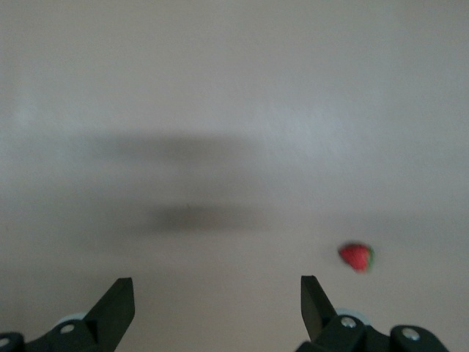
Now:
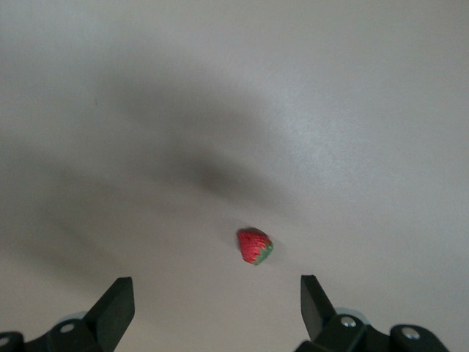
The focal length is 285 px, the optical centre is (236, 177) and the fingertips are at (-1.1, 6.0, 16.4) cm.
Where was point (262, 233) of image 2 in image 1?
[359, 243]
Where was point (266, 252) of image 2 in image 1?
[371, 258]
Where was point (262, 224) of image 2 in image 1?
[354, 236]
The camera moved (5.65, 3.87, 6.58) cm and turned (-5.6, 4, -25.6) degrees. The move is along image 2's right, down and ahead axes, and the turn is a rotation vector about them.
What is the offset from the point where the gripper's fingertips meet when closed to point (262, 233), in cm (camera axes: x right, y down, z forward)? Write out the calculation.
Match in image 1: (359, 243)
Lens distortion: small
Without the rotation = (359, 243) rotated by (5.6, -4, 25.6) degrees = (302, 254)
Shift in x = 302 - 262 = 40 px
Pixels from centre = 302 - 236 = 66 px
Depth = (focal length * move right - pixels from centre * move ahead) / shift = (285 * 5.65 - 66 * 6.58) / 40 = (1610.25 - 434.28) / 40 = 1175.97 / 40 = 29.4 cm
Right of the camera = (x - centre x) * depth / focal length = (262 - 236) * 29.4 / 285 = 2.7 cm
Down from the camera = (y - centre y) * depth / focal length = (233 - 177) * 29.4 / 285 = 5.8 cm
Offset = (right, down, depth) - fingertips = (2.7, 5.8, 29.4) - (-1.1, 6.0, 16.4) = (3.8, -0.2, 13.0) cm
If I closed now, would that point be between the fingertips? no
